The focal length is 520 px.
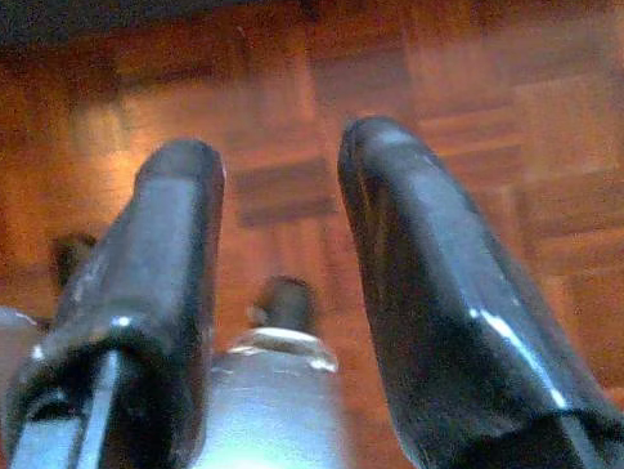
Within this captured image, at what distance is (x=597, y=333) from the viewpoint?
74.2 cm

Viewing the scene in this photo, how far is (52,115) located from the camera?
24.92 inches

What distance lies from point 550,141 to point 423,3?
25.1 cm

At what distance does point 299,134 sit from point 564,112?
360mm

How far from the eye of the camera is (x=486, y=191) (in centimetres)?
71.1

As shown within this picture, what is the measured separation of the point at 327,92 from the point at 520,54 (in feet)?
0.868

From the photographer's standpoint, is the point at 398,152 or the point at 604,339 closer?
the point at 398,152

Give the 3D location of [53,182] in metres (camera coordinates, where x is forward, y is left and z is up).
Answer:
(0.644, 0.340, 0.068)

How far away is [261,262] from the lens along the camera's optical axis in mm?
688

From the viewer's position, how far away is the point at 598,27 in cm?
69.7

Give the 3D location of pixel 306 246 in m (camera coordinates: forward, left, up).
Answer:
(0.691, 0.009, -0.016)

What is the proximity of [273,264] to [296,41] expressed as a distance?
0.967 feet

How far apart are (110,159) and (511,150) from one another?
21.10 inches

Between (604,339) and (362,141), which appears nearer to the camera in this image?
(362,141)

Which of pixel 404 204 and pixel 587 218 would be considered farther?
pixel 587 218

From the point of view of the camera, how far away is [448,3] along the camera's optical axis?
672 millimetres

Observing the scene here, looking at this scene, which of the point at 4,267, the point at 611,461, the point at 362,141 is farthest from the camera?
the point at 4,267

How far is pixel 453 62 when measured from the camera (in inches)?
26.92

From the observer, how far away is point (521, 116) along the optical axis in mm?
702

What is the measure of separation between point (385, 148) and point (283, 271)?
2.019ft

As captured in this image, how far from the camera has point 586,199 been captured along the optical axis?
28.40 inches

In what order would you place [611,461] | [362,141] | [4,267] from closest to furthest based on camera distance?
[611,461], [362,141], [4,267]

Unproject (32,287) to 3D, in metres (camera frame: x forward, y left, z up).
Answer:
(0.657, 0.372, -0.071)
